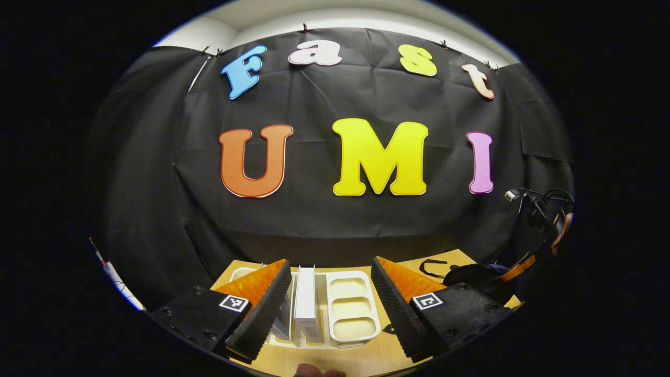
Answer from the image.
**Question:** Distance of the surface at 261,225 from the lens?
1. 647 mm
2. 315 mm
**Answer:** 1.

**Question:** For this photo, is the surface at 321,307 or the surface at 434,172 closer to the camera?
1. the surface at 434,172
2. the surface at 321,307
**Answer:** 2.

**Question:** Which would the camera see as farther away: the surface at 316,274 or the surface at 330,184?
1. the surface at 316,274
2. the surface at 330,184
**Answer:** 2.

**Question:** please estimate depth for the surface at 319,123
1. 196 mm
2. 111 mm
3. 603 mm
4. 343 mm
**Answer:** 3.

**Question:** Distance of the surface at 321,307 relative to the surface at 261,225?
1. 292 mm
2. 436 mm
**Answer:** 2.

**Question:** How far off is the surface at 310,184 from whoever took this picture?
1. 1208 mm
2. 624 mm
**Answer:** 2.

